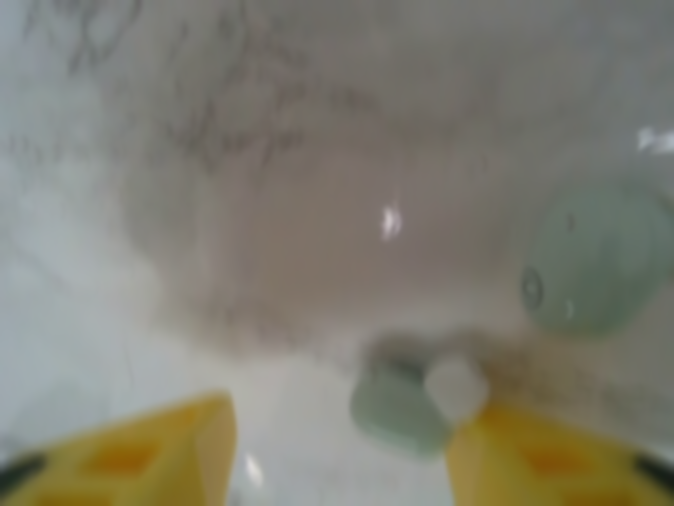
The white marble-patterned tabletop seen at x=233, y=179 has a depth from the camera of 7.2 cm.
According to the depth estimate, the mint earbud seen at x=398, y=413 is 8.3 cm from the camera.
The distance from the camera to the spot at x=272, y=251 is 7.9 cm.
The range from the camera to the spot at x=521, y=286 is 5.8 cm.
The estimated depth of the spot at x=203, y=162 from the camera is 7.1 cm.
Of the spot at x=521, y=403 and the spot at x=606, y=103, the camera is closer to the spot at x=606, y=103.
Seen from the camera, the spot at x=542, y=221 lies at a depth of 5.7 cm.
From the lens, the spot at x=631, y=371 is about 7.2 cm away.
